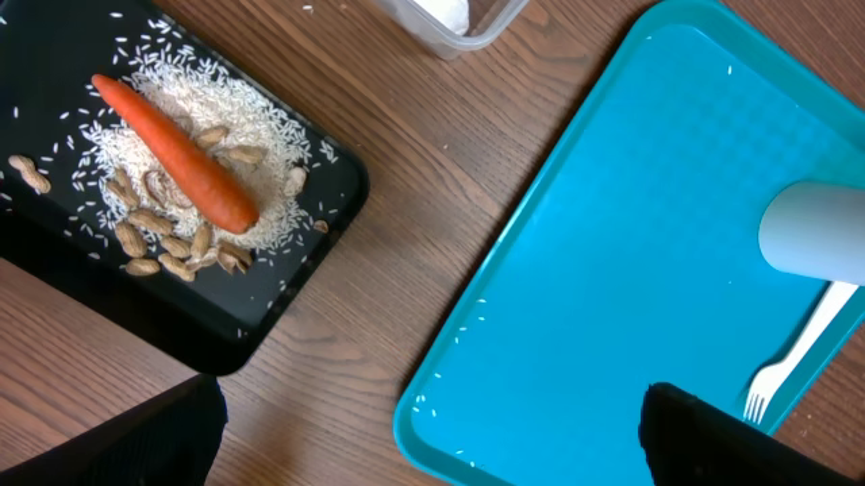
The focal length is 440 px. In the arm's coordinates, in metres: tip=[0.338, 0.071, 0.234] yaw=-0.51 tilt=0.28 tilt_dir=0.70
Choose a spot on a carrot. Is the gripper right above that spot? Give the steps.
Carrot: at (223, 203)
Where the gripper would land: (401, 226)
Error right in the picture ≈ -0.114 m
Error up in the picture ≈ 0.022 m
Picture right, in the arm's axes = (cos(yaw), sin(yaw)) = (cos(-0.51), sin(-0.51)) = (0.873, -0.488)
Picture up, in the arm's axes = (-sin(yaw), cos(yaw)) = (0.488, 0.873)
Move = error right * picture right + error up * picture up = -0.114 * (0.873, -0.488) + 0.022 * (0.488, 0.873) = (-0.089, 0.075) m
New position = tip + move = (0.338, 0.071) + (-0.089, 0.075) = (0.249, 0.146) m
Distance to move = sqrt((-0.089)^2 + 0.075^2) = 0.116 m
Lined up (within 0.02 m)? 0.116 >= 0.02, so no
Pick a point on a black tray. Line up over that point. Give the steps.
Black tray: at (206, 319)
Where the gripper would land: (401, 226)
Error right in the picture ≈ -0.148 m
Error up in the picture ≈ -0.070 m
Picture right, in the arm's axes = (cos(yaw), sin(yaw)) = (cos(-0.51), sin(-0.51)) = (0.873, -0.488)
Picture up, in the arm's axes = (-sin(yaw), cos(yaw)) = (0.488, 0.873)
Move = error right * picture right + error up * picture up = -0.148 * (0.873, -0.488) + (-0.070) * (0.488, 0.873) = (-0.163, 0.011) m
New position = tip + move = (0.338, 0.071) + (-0.163, 0.011) = (0.175, 0.082) m
Distance to move = sqrt((-0.163)^2 + 0.011^2) = 0.163 m
Lined up before the move (within 0.02 m)? 0.163 >= 0.02, so no
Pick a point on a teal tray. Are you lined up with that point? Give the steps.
Teal tray: at (626, 296)
Where the gripper would land: (401, 226)
Error right in the picture ≈ 0.180 m
Error up in the picture ≈ -0.057 m
Picture right, in the arm's axes = (cos(yaw), sin(yaw)) = (cos(-0.51), sin(-0.51)) = (0.873, -0.488)
Picture up, in the arm's axes = (-sin(yaw), cos(yaw)) = (0.488, 0.873)
Move = error right * picture right + error up * picture up = 0.180 * (0.873, -0.488) + (-0.057) * (0.488, 0.873) = (0.129, -0.138) m
New position = tip + move = (0.338, 0.071) + (0.129, -0.138) = (0.467, -0.067) m
Distance to move = sqrt(0.129^2 + (-0.138)^2) = 0.189 m
Lined up (within 0.02 m)? 0.189 >= 0.02, so no
